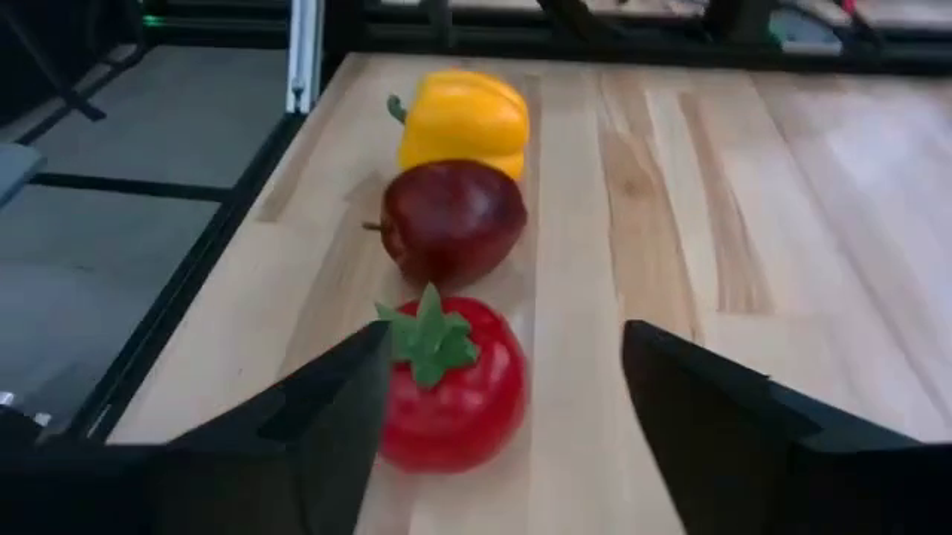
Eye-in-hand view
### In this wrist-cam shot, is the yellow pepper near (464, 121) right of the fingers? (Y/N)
N

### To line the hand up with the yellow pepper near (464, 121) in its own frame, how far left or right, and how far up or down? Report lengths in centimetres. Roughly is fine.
left by 1 cm; up by 4 cm

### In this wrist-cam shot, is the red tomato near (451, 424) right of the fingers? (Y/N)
N

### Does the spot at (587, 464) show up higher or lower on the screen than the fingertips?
lower

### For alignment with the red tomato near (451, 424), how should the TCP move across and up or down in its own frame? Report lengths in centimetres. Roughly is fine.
left by 2 cm; down by 5 cm

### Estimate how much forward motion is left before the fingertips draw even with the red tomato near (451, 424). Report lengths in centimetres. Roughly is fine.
4 cm

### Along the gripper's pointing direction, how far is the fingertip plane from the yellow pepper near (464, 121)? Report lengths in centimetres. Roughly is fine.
19 cm

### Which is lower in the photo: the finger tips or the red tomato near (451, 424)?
the red tomato near (451, 424)

